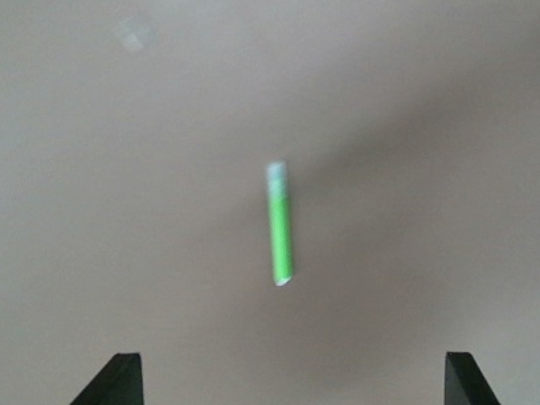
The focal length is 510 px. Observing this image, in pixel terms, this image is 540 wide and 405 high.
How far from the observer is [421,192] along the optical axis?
50.9cm

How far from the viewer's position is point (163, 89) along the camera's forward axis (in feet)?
1.626

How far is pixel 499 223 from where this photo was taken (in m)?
0.514

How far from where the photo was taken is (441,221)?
519 millimetres

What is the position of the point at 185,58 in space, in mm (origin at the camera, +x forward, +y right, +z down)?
(483, -77, -135)

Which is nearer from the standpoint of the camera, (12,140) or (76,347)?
(12,140)

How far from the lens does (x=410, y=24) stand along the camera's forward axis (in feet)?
1.482

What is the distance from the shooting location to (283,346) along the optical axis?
59.0 cm

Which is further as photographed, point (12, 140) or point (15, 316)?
point (15, 316)

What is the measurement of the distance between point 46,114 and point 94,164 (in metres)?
0.064

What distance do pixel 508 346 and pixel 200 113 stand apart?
0.426 metres

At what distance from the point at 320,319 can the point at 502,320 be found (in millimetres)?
203

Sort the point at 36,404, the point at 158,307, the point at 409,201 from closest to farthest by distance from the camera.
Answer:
the point at 409,201
the point at 158,307
the point at 36,404

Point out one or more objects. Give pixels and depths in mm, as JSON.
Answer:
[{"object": "green pen", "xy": [279, 224], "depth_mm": 528}]

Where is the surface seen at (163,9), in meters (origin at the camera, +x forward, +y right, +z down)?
(0.468, -0.096, -0.176)

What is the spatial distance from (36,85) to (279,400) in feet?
1.412

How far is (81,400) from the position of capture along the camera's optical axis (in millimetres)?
131

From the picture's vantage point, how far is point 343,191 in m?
0.516
